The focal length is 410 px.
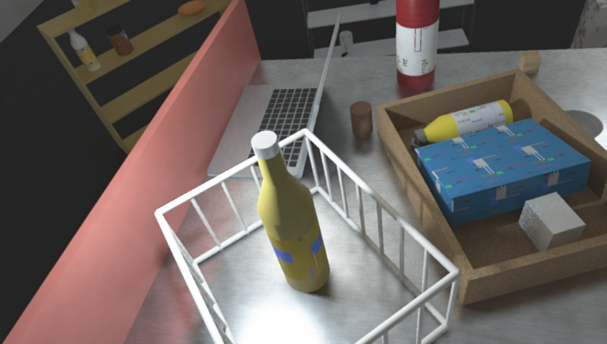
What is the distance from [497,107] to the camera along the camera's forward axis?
77.8 cm

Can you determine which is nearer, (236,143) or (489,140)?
(489,140)

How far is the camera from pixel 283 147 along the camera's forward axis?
2.898 feet

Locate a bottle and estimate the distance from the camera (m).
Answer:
(290, 218), 0.523 m

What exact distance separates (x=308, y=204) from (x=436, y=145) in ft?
1.07

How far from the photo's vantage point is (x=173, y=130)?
0.77 m

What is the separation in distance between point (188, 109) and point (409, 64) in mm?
487

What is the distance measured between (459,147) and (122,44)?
66.28 inches

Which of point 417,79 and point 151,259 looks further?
point 417,79

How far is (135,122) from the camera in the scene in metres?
2.36

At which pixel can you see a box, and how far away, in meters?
(499, 170), 0.651 meters

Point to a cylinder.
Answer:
(361, 119)

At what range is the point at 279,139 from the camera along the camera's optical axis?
903 millimetres

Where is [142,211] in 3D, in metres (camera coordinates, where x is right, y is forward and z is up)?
(-0.270, 0.690, -0.067)

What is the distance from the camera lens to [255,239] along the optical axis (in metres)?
0.75

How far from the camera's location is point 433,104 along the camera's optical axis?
2.741ft

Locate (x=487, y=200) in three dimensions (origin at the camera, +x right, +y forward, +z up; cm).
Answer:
(28.4, 63.6, -4.4)

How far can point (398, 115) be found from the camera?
83.9 cm

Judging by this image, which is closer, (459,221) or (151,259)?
(459,221)

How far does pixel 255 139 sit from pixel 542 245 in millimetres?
468
